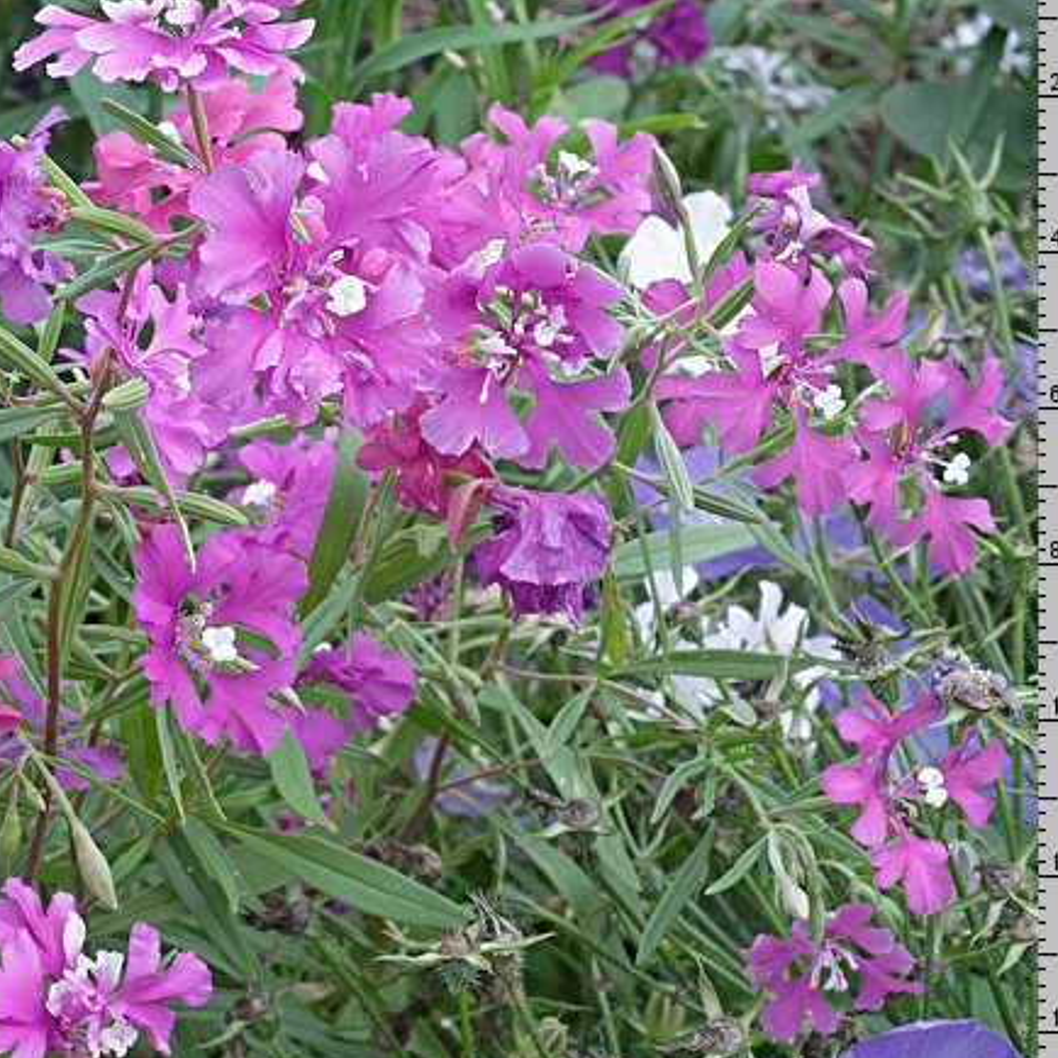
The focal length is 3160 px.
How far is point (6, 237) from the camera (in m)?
0.37
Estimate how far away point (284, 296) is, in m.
0.37
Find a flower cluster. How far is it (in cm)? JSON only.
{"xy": [910, 795], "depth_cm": 42.3}
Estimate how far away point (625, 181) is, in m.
0.43
